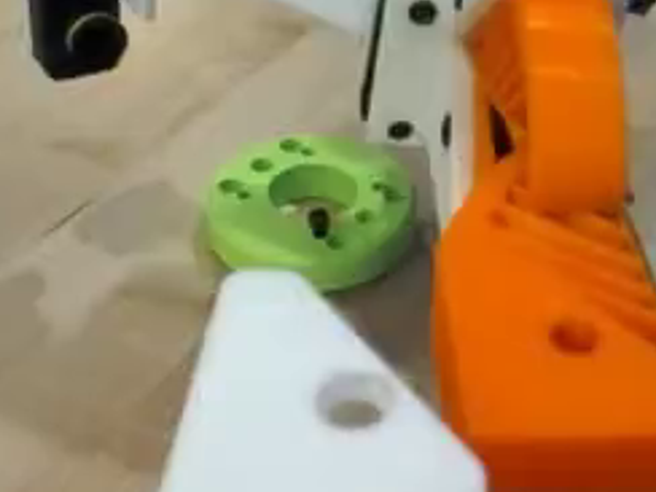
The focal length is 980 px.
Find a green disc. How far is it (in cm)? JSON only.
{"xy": [307, 205], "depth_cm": 43.2}
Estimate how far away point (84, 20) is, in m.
0.314
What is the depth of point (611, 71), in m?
0.185
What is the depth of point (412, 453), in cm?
12.4
